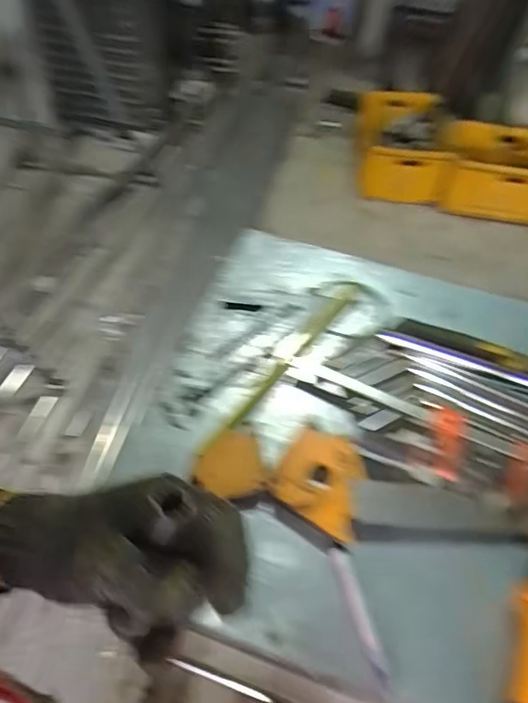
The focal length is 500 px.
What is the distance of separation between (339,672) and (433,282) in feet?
1.669

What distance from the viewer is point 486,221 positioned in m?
1.951

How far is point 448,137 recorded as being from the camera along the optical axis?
1.873m

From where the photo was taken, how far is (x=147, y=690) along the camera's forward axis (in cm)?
111.7

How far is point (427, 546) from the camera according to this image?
50.9cm

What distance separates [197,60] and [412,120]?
1111 millimetres

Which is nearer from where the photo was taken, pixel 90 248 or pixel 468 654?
pixel 468 654

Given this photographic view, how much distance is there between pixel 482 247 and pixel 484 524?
5.722 feet

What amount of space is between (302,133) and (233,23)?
57.3cm

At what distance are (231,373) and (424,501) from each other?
268mm

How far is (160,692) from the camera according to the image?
3.637ft

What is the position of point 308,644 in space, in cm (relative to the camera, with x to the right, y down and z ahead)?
(4.1, 27.1, 46.2)

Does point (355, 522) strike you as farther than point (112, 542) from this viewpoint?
Yes

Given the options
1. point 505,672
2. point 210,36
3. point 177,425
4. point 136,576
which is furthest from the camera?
point 210,36

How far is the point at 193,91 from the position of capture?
2141 mm

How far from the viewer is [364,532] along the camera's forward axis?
51.3 cm

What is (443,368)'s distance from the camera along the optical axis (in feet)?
2.053

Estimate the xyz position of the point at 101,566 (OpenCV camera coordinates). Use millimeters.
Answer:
(-79, 104, 241)

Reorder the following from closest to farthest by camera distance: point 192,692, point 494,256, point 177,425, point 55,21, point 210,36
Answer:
point 177,425, point 192,692, point 55,21, point 494,256, point 210,36

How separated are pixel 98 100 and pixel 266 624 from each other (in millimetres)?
2084

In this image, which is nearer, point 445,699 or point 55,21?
point 445,699

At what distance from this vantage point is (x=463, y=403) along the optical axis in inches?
23.59

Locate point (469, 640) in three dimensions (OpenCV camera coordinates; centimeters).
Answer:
(18.8, 26.5, 45.7)
